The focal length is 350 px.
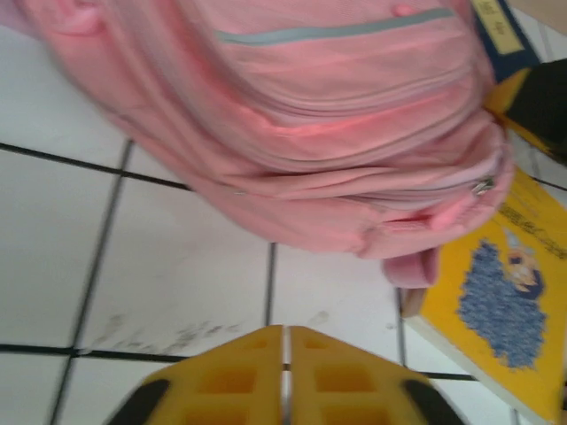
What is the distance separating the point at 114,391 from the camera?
16.8 centimetres

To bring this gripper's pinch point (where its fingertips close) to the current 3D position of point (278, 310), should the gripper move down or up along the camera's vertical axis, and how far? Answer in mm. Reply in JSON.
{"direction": "down", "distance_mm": 24}

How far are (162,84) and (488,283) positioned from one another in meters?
0.27

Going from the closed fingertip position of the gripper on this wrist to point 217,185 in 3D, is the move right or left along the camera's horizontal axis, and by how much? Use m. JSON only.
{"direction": "left", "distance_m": 0.038}

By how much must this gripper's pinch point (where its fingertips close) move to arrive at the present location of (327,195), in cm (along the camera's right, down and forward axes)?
(2.3, -4.5, 9.5)

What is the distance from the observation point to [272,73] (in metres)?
0.19

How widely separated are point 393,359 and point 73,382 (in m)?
0.19

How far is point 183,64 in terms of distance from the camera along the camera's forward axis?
0.590ft

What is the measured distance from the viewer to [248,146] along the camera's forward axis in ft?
0.60

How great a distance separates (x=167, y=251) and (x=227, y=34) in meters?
0.12

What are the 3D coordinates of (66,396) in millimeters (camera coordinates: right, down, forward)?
(-100, 84, 160)

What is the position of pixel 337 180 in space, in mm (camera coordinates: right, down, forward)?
(29, -18, 180)

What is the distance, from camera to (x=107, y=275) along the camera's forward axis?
0.602 feet

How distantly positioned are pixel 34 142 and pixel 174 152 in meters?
0.08

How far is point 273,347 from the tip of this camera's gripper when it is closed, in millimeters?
17

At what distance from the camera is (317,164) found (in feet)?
0.62

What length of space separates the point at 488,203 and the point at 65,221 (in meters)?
0.24

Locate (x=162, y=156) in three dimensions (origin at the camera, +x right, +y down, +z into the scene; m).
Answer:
(-0.070, -0.034, 0.206)

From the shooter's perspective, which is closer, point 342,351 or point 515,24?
point 342,351

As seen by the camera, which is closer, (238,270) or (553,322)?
(238,270)

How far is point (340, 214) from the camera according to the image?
200 mm

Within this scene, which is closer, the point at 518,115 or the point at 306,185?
the point at 306,185

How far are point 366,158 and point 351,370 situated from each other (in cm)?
14.8

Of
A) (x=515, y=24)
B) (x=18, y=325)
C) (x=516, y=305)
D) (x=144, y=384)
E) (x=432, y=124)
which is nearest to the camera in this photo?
(x=144, y=384)

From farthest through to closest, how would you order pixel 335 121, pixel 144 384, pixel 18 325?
pixel 335 121
pixel 18 325
pixel 144 384

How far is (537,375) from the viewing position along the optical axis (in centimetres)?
26.2

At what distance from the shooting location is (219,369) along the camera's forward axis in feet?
0.24
